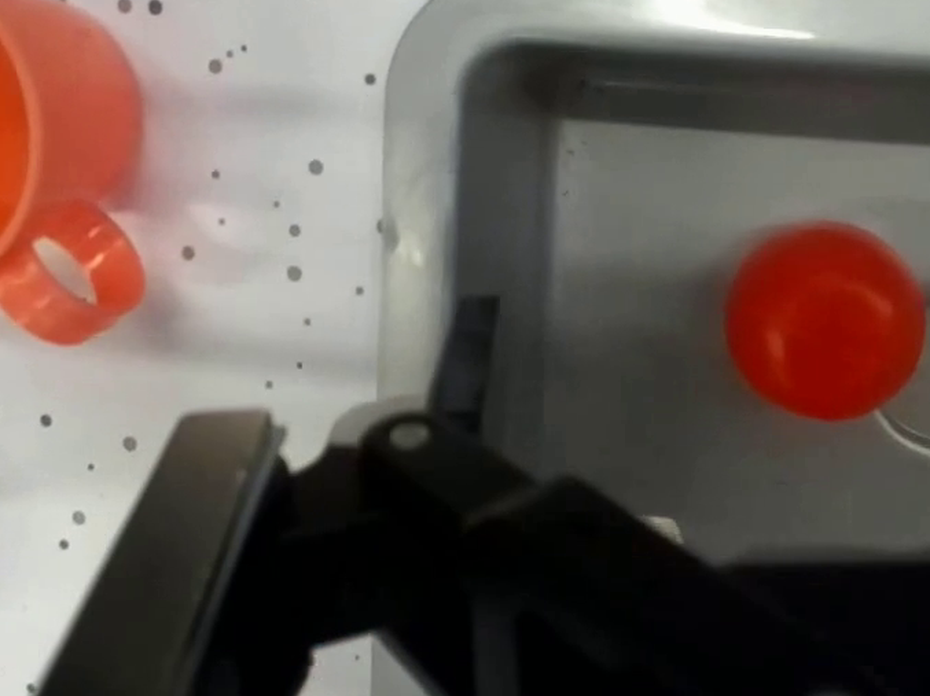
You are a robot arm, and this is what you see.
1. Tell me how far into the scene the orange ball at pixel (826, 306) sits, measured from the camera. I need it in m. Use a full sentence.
Relative to the camera, the orange ball at pixel (826, 306) sits at a depth of 0.210 m.
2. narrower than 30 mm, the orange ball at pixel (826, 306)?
no
